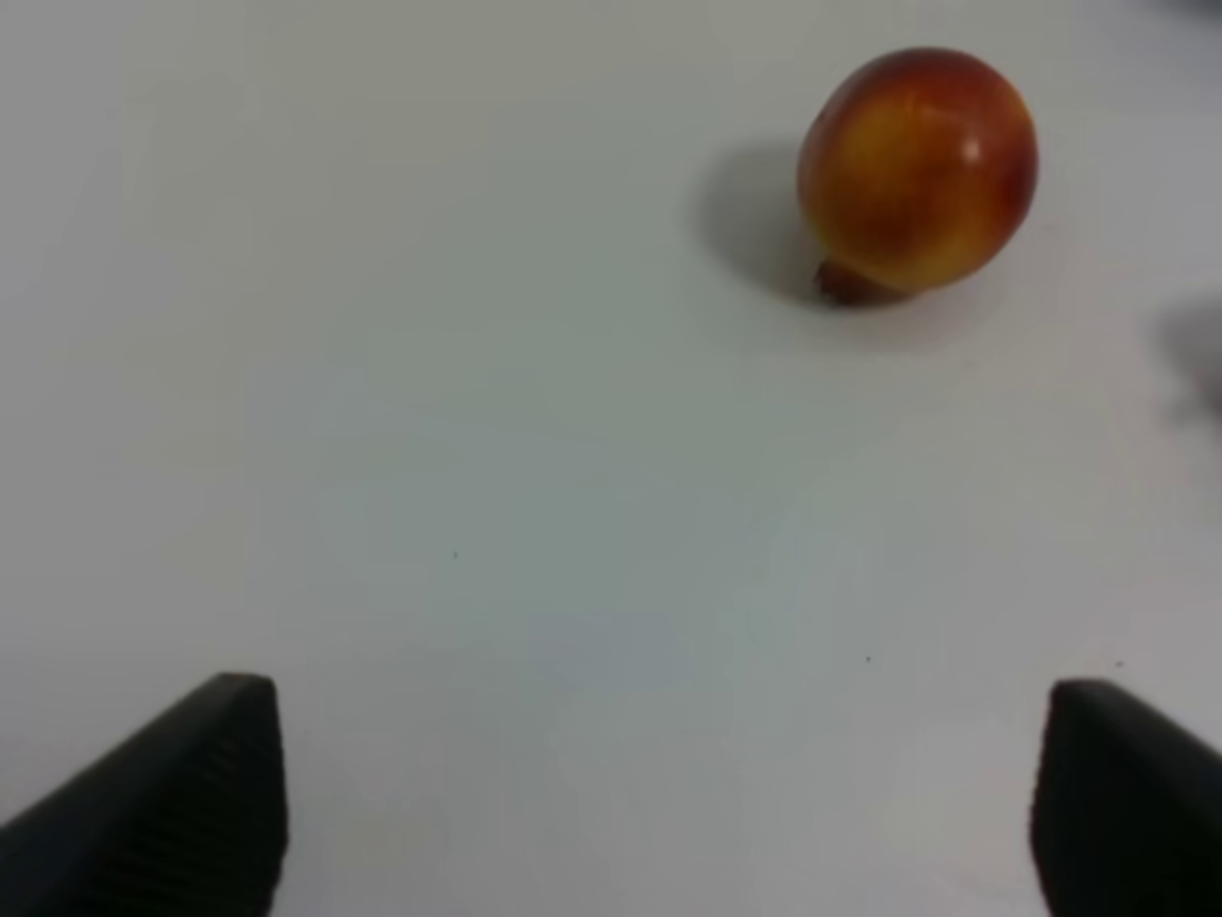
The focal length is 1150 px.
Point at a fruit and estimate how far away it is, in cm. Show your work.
Position in the image: (919, 163)
Edges: (799, 198), (1035, 142)
Apparent size = sqrt((1035 - 799)^2 + (198 - 142)^2) = 243 px
Real size: about 7.4 cm
Depth = focal length * real size / apparent size = 1150 * 7.4 / 243 = 35.0 cm
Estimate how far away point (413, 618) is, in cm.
35.5
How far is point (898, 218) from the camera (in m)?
0.37
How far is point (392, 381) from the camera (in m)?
0.40
